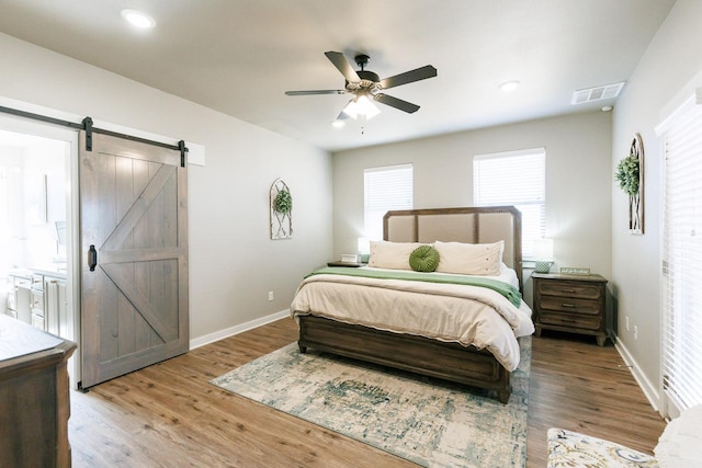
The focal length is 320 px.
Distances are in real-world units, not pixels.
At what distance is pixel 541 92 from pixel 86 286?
471cm

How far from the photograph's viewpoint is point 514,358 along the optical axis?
94.4 inches

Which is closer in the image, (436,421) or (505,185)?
(436,421)

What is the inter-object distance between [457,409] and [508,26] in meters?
2.76

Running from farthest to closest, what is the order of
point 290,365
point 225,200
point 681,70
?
point 225,200, point 290,365, point 681,70

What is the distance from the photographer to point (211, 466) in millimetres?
1828

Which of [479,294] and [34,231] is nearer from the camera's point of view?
[479,294]

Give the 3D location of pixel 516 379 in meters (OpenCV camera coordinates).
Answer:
(1.44, 1.27, 2.81)

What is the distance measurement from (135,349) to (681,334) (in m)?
4.24

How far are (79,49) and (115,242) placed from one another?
1.58 meters

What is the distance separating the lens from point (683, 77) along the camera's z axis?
1.95 m

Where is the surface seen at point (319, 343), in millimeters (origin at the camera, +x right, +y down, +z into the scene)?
(-319, 1118, 3295)

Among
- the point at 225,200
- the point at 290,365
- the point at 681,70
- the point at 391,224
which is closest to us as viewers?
the point at 681,70

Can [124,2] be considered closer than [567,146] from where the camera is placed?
Yes

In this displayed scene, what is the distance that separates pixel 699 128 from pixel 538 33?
1205 millimetres

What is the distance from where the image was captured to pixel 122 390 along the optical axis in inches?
106

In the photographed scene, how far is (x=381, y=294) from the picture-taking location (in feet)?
9.55

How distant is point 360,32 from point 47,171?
4.43m

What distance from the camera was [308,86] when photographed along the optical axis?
10.5 feet

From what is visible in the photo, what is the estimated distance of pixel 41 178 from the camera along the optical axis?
13.8 feet

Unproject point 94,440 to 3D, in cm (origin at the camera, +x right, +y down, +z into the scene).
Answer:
(-164, 132, 206)

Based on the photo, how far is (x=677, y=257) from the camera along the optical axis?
6.67ft

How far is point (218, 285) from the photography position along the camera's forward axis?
3.93 meters
